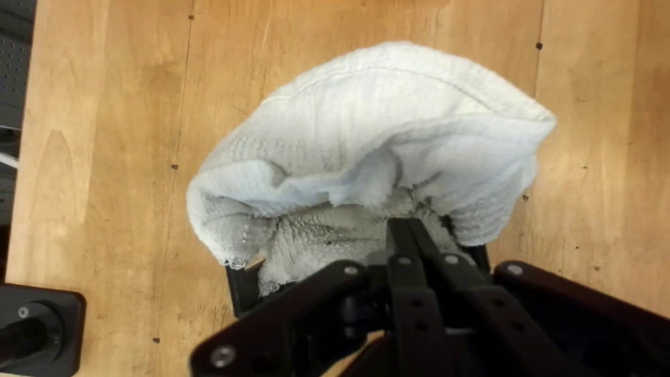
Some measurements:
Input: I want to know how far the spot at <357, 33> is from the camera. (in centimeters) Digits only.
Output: 33.3
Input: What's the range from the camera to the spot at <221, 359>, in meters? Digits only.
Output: 0.084
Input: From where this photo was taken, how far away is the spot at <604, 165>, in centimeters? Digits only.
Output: 31.5
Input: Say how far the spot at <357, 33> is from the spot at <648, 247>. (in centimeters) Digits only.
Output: 29.8
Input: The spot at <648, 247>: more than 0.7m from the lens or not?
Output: no
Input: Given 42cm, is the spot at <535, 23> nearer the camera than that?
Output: yes
